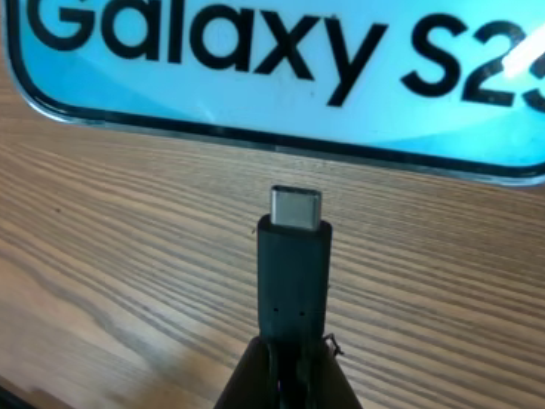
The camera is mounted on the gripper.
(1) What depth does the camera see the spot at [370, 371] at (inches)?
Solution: around 11.6 in
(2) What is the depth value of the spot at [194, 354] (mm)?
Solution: around 359 mm
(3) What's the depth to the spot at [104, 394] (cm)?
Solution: around 40.6 cm
